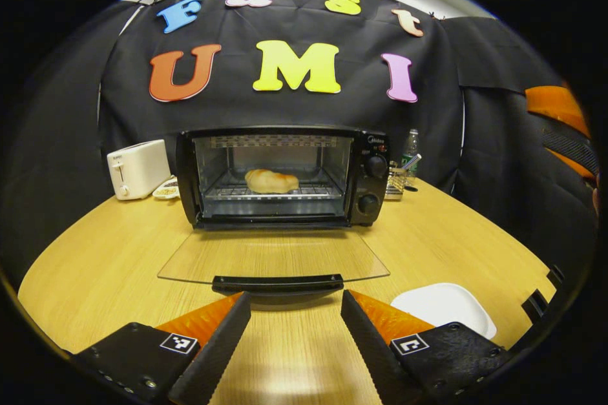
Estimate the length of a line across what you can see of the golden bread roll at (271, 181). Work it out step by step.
Real size ≈ 8.7 cm
Edges: (245, 181), (298, 181)
Size in pixels = 298 - 245 = 53 px
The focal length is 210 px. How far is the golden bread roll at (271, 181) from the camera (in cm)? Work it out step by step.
Depth = focal length × real size / size in pixels = 210 × 8.7 / 53 = 34.5 cm
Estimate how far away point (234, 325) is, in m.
0.105
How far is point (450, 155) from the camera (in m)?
0.802
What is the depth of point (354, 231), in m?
0.358
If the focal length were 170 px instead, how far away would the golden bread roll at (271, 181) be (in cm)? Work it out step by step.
Depth = focal length × real size / size in pixels = 170 × 8.7 / 53 = 27.9 cm
